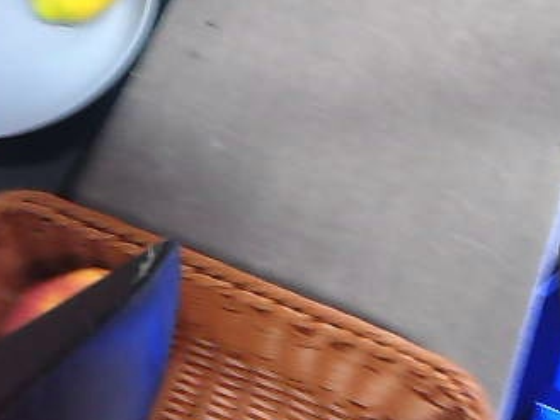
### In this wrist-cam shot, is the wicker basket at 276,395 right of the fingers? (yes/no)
No.

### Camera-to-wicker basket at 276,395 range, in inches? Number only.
3

